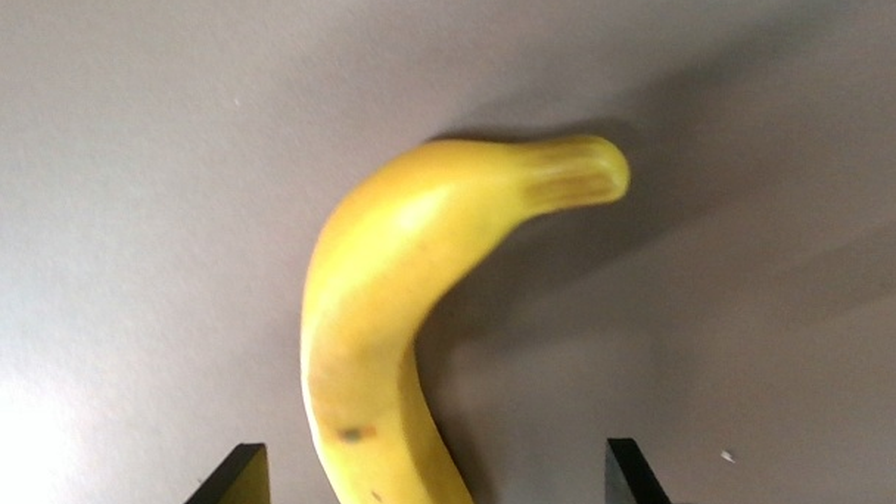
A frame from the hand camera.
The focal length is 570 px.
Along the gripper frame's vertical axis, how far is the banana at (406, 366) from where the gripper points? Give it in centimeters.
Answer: up by 2.4 centimeters
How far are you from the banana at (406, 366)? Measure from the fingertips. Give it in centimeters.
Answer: around 2.7 centimeters
